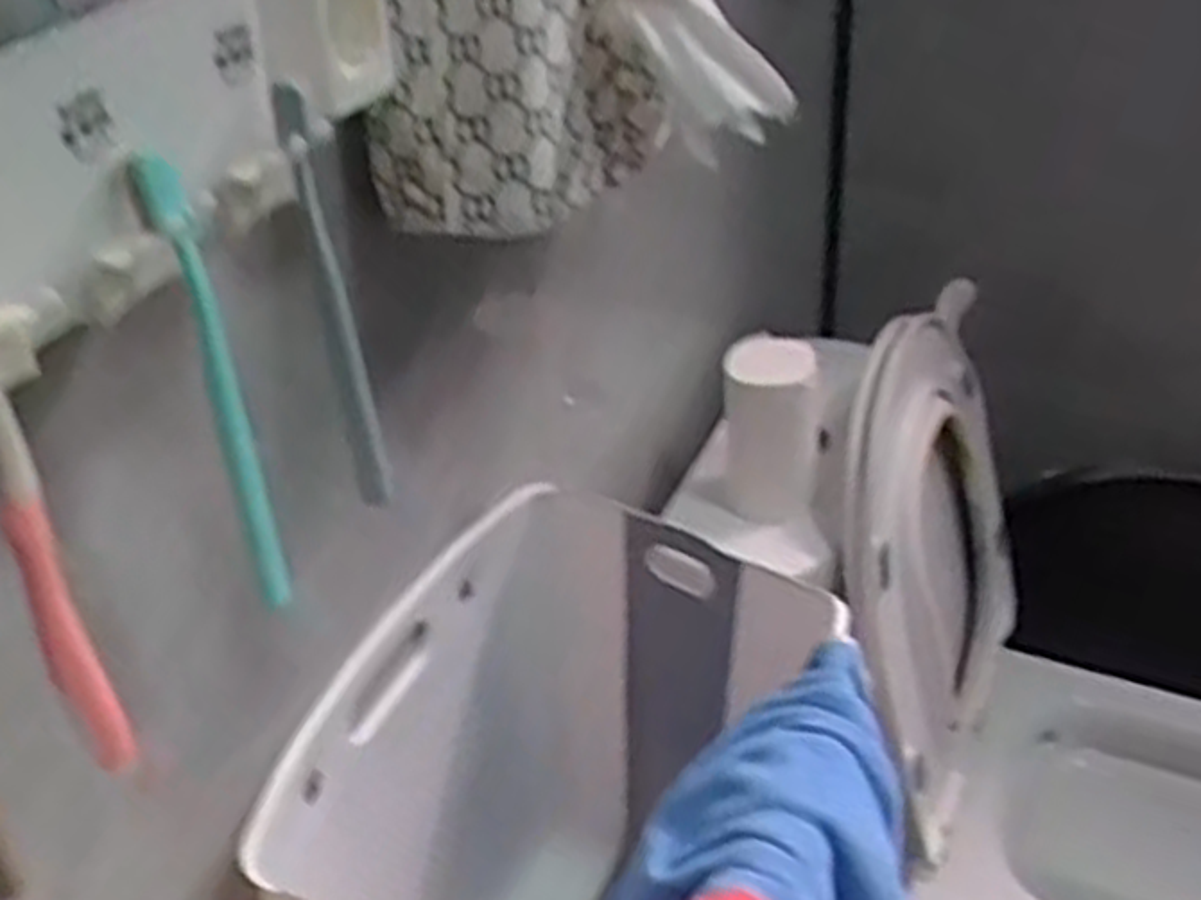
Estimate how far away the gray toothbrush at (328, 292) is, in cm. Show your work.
Opposite edges: (283, 81), (381, 505)
Physical span across the view ≈ 16.5 cm
Span in pixels = √((381 − 283)² + (505 − 81)²) = 435 px
Focal length ≈ 1270 px
Distance = focal length × physical span / span in pixels = 1270 × 16.5 / 435 = 48.2 cm
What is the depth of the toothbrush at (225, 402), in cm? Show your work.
Opposite edges: (147, 153), (290, 599)
Physical span across the view ≈ 15.9 cm
Span in pixels = √((290 − 147)² + (599 − 153)²) = 468 px
Distance = focal length × physical span / span in pixels = 1270 × 15.9 / 468 = 43.1 cm
